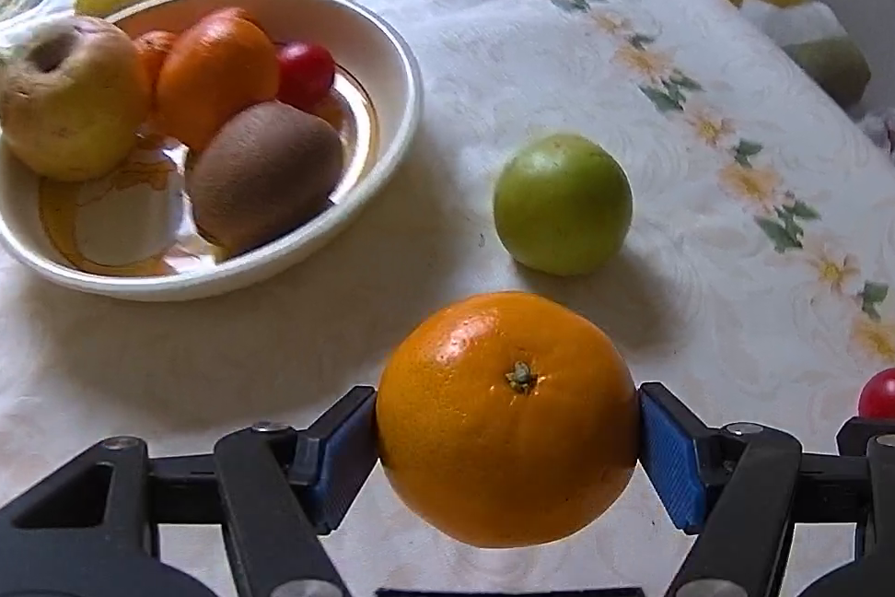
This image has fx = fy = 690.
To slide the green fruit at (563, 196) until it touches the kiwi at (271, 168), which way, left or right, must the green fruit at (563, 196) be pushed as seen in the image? Left.
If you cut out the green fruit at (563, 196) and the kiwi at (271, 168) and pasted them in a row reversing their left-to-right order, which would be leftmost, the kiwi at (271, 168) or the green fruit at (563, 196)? The green fruit.
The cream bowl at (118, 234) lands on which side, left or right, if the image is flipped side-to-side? Right.
